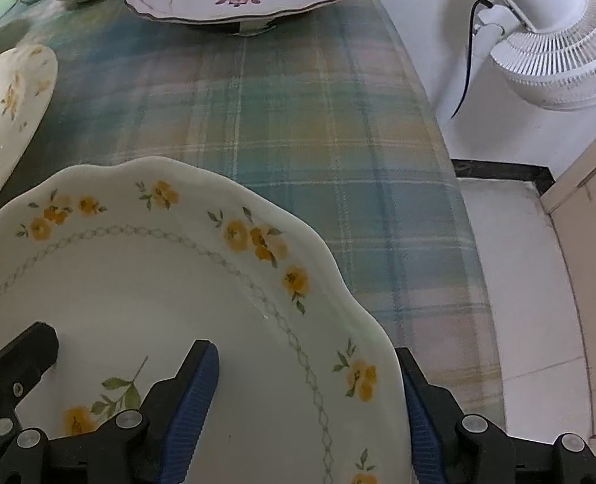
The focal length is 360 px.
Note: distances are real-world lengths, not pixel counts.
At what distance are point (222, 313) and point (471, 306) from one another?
4.09 inches

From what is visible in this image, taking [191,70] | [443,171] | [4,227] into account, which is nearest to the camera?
[4,227]

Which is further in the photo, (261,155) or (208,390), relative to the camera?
(261,155)

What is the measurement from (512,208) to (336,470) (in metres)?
1.163

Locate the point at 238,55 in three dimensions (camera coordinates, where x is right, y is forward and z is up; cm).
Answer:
(-3.8, 20.4, 12.0)

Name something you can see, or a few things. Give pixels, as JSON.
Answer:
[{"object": "white fan", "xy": [567, 34]}]

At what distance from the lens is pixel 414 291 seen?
0.142 metres

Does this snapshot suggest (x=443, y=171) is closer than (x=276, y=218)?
No

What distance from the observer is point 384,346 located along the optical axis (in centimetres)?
9.4

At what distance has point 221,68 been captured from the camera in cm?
19.8

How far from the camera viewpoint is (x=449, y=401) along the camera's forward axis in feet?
0.264

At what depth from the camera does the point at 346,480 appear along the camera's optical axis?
0.086 meters

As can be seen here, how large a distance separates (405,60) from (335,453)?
0.228 metres

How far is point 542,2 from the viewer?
291 mm

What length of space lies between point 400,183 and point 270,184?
0.061 meters

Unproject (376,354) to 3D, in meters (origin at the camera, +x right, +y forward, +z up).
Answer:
(0.022, 0.093, -0.031)

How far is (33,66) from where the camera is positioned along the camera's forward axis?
0.543ft

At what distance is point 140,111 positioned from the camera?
0.183 metres
